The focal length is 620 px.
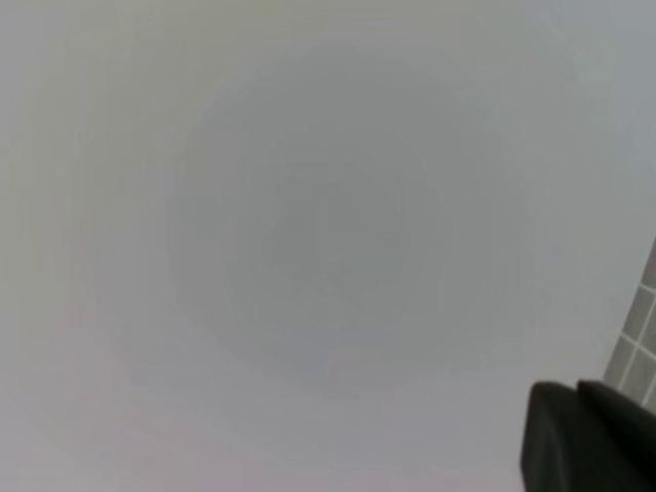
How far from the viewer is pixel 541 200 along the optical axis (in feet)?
1.771

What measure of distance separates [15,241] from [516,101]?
0.390m

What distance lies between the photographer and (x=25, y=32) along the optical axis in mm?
398

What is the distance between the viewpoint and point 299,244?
497mm

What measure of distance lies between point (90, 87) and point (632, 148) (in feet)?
1.421

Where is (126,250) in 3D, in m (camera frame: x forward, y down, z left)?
(0.457, -0.010, 0.139)

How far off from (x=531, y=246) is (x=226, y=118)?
0.288m

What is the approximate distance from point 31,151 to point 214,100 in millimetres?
129

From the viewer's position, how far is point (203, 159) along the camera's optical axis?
1.485 feet

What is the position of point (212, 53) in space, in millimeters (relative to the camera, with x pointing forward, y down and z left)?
(427, -143, 71)

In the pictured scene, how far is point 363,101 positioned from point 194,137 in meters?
0.129

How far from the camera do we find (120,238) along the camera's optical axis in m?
0.454

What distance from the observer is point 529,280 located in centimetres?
55.9

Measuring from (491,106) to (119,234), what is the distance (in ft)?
0.991

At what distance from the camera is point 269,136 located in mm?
460

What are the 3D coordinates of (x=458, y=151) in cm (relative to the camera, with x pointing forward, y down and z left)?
(50.5, -9.1, -11.5)

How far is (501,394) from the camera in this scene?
0.587m

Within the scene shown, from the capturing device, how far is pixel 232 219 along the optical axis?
46.9 centimetres
